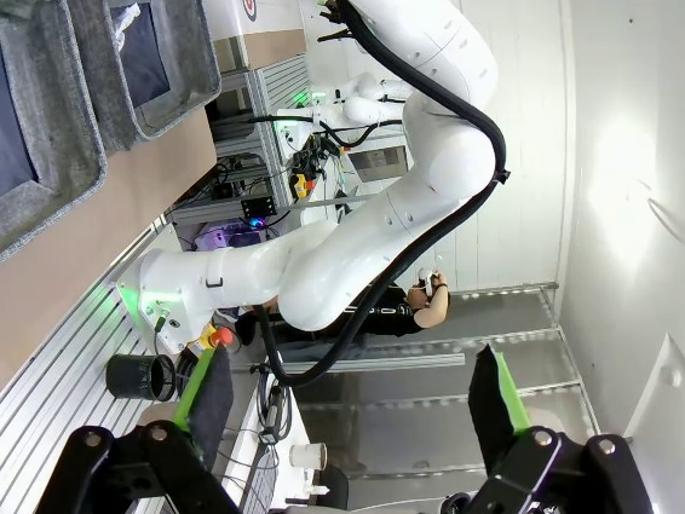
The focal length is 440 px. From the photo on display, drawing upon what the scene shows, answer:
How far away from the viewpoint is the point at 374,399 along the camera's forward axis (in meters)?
3.12

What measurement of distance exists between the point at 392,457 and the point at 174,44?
2810 mm

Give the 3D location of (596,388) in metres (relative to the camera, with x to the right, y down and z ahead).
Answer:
(1.993, 1.038, 2.952)

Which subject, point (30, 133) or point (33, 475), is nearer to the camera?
point (30, 133)

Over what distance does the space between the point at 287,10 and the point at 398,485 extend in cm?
292.7

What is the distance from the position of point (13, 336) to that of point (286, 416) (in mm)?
945

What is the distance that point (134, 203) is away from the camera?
57.7 centimetres

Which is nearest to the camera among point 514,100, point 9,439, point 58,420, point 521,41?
point 9,439

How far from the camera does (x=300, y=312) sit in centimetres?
70.0

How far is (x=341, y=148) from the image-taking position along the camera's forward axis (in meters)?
2.37

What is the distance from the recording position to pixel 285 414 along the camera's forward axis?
1.17 meters

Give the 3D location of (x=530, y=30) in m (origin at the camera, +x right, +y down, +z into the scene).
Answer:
(1.384, -1.638, 2.707)

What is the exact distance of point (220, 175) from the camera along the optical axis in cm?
213.7

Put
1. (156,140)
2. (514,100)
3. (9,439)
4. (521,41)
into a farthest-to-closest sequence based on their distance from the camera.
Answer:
1. (514,100)
2. (521,41)
3. (156,140)
4. (9,439)

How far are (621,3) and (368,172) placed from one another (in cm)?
187.8

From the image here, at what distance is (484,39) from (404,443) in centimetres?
292.2

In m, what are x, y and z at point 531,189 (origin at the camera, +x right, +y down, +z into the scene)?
(1.559, -0.551, 3.362)

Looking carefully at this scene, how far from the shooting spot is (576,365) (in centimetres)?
328.3

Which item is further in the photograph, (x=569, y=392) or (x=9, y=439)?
(x=569, y=392)

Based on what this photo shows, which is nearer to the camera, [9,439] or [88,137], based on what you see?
[88,137]

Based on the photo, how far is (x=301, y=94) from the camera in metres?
2.19

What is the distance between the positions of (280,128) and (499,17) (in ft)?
6.82

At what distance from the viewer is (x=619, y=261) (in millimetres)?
2520
